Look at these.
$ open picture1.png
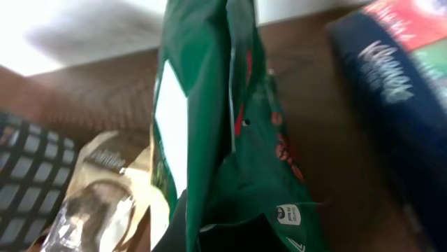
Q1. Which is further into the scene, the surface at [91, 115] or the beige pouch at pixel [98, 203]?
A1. Farther: the surface at [91, 115]

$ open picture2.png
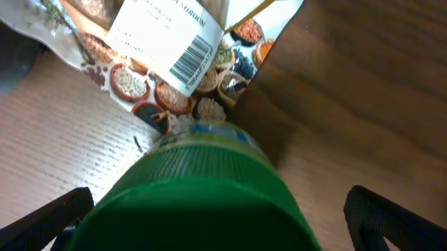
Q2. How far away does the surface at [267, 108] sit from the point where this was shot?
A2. The camera is 13.2 cm from the surface at [267, 108].

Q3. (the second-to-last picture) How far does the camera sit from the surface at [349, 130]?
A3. Roughly 17.9 cm from the viewpoint.

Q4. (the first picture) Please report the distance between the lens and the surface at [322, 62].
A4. Somewhere near 21.4 cm.

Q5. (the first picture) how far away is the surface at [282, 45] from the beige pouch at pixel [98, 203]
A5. 27.7 cm or so.

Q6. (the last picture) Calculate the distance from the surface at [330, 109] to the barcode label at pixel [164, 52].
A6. It comes to 9.7 cm.

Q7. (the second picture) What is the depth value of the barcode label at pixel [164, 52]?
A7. Somewhere near 10.5 cm.

